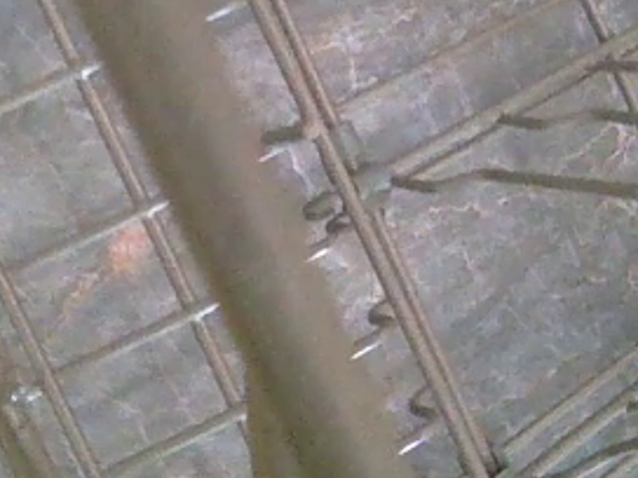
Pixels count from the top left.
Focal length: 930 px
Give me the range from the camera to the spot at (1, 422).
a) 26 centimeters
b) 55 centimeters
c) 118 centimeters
a
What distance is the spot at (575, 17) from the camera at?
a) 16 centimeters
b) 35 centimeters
b
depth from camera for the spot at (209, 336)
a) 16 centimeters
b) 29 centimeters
b
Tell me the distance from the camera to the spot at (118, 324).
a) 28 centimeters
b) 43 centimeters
a
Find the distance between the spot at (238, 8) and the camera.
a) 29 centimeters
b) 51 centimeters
a
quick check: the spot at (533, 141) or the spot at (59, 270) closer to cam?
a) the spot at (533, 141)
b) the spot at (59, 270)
b
